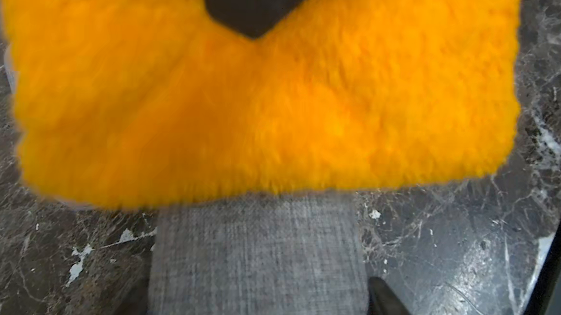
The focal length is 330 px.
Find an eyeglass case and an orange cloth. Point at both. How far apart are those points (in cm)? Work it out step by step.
Eyeglass case: at (249, 244), depth ≈ 8.4 cm
Orange cloth: at (249, 114), depth ≈ 7.6 cm
Difference in the image plane ≈ 3.2 cm
Depth difference = 8.4 − 7.6 = 0.8 cm
Total distance = √(difference in the image plane² + depth difference²) = √(3.2² + 0.8²) = 3.3 cm
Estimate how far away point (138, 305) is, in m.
0.082
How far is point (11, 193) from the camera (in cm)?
23.9
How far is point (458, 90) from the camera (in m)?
0.070
